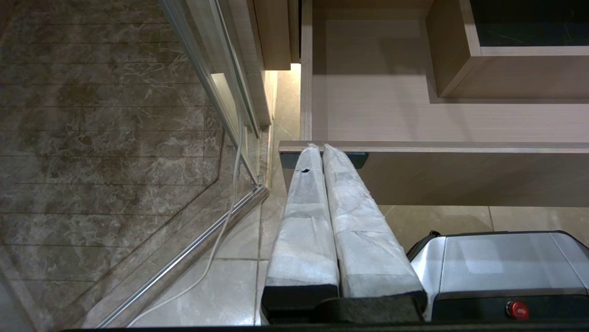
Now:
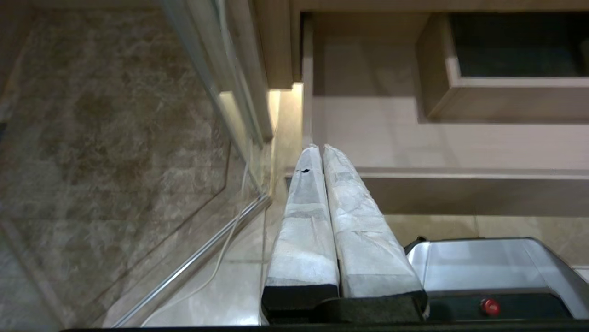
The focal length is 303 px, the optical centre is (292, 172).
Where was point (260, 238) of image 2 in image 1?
[255, 233]
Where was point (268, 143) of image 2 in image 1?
[264, 131]
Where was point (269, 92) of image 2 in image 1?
[266, 73]
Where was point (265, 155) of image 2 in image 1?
[261, 144]
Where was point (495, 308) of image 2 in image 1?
[523, 312]
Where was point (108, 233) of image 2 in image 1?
[90, 229]
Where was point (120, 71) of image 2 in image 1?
[107, 57]
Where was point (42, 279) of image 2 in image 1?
[16, 279]
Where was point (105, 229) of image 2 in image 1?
[87, 224]
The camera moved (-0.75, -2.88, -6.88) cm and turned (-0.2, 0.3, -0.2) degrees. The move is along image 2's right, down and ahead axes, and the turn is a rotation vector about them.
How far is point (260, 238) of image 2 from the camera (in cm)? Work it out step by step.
Same point in image 1: (255, 233)
Lens distortion: small
Corrected for the turn = (255, 233) rotated by (0.2, -0.3, 0.2) degrees = (253, 232)
Disparity in x = 253 - 260 = -7 px, too small to triangulate
Estimated depth ≈ 82.3 cm
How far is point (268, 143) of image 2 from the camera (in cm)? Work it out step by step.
Same point in image 1: (264, 131)
Lens distortion: small
Corrected for the turn = (264, 131) rotated by (0.2, -0.3, 0.2) degrees = (263, 130)
Disparity in y = 130 - 143 = -13 px
Pixels from centre = 130 - 172 = -42 px
Depth = (focal length × move down - pixels from centre × move ahead) / disparity = (303 × (-2.88) - (-42) × (-6.88)) / (-13) = (-872.64 - 288.96) / (-13) = -1161.6 / (-13) = 89.4 cm
